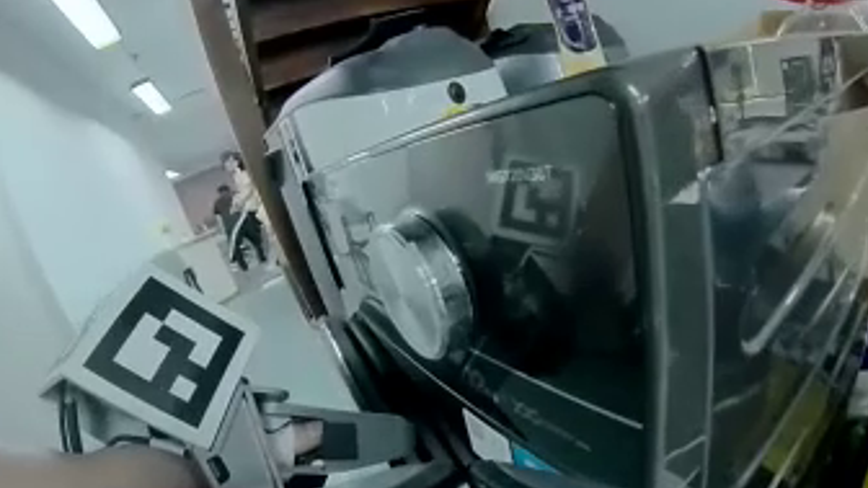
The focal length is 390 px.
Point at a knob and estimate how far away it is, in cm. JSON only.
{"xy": [417, 277], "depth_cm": 14.1}
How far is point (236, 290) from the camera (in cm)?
354.9
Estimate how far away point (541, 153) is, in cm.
9.4
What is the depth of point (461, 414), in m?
0.217
